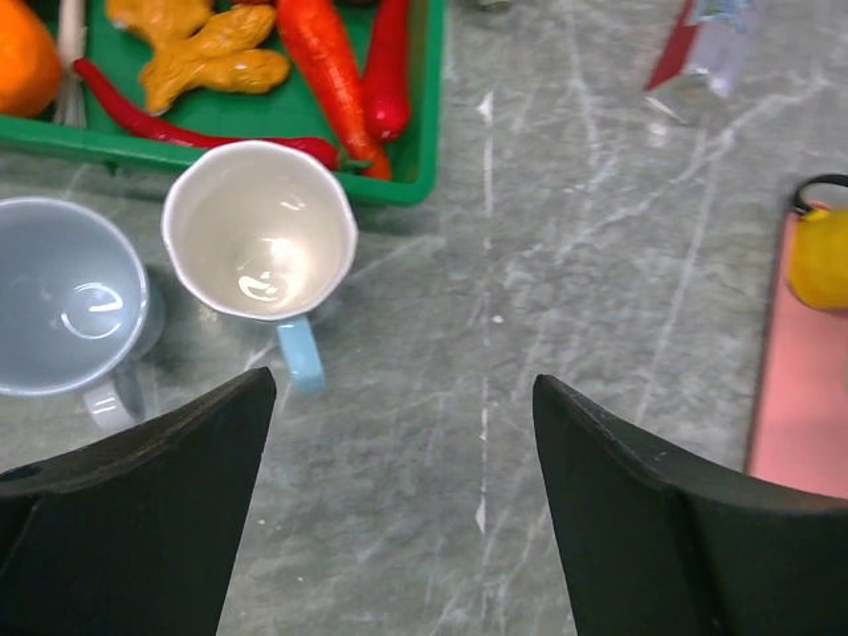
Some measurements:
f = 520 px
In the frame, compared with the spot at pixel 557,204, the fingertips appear lower.
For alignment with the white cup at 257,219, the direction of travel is left.
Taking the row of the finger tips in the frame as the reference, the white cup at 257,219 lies above it.
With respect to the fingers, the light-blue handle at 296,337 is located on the left.
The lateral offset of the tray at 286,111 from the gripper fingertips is 8.9 cm to the left.
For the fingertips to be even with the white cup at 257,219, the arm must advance 14.3 cm.
